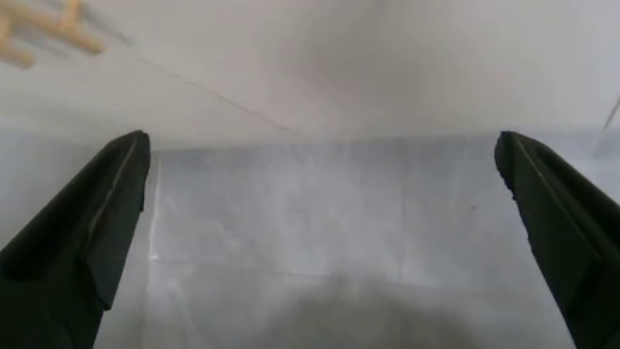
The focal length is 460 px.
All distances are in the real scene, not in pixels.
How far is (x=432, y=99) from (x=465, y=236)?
31.5 centimetres

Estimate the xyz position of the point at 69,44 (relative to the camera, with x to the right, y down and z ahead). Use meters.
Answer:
(-0.214, -0.116, 0.396)

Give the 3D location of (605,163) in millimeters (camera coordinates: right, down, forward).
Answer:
(426, -17, 681)

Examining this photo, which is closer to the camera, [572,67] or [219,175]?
[572,67]

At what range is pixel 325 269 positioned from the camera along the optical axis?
846 mm

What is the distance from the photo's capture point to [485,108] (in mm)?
535

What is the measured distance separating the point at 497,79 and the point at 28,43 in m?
0.44

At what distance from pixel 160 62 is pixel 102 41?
58 mm

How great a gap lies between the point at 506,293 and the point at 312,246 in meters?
0.33

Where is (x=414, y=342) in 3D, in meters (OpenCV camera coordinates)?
(0.166, 0.268, 0.755)

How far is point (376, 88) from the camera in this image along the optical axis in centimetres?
48.6

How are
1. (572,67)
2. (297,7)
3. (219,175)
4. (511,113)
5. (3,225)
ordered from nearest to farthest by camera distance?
(297,7), (572,67), (511,113), (3,225), (219,175)

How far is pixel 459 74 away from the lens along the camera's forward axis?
0.44m

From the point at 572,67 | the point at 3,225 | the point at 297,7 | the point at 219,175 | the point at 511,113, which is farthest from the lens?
the point at 219,175

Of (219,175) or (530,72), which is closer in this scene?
(530,72)

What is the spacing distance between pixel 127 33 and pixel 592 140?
0.66 metres

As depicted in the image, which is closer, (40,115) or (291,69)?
(291,69)

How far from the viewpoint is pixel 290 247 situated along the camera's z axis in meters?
0.89

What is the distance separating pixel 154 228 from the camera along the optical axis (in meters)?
1.02

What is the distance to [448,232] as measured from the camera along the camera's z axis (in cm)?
76.1

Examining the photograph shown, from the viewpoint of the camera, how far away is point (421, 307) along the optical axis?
0.76 metres

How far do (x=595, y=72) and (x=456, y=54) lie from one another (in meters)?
0.14

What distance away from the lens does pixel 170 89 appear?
1.684 feet
